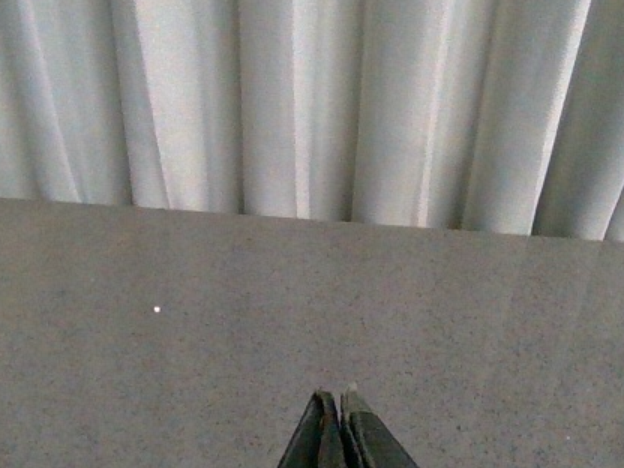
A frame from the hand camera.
- Which object, the surface at (272, 60) or the surface at (8, 465), has more distance to the camera?
- I'd go with the surface at (272, 60).
- I'm trying to figure out how much farther back the surface at (44, 266) is than the surface at (236, 407). Any idea?
- I'd say 17.8 cm.
- Is the surface at (215, 113) nearer to the point the photo was taken from than the surface at (617, 312)?
- no
- Tell me the distance from the camera to the surface at (326, 374).
- Its depth is about 46.9 cm.
- Report the point-to-point distance between the surface at (617, 312) and the surface at (272, 60).
- Best guess: 41.2 cm.
